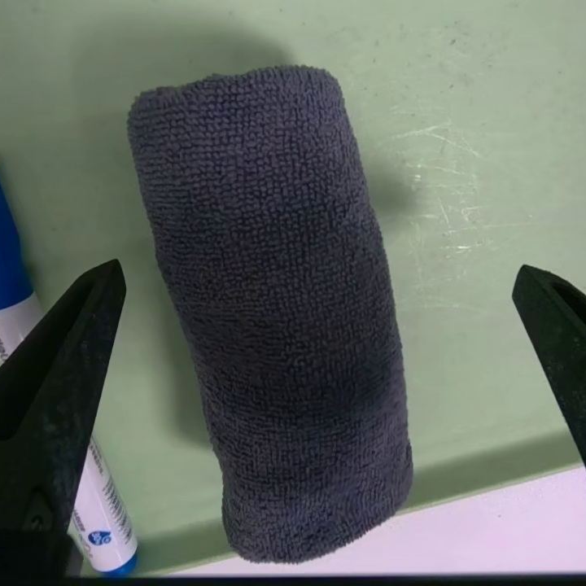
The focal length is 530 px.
Would the rolled dark grey towel make it through a 20 mm-wide passage?
Nope
If I'm looking through this camera, how far away is the rolled dark grey towel, in millimetres? Digits only.
112
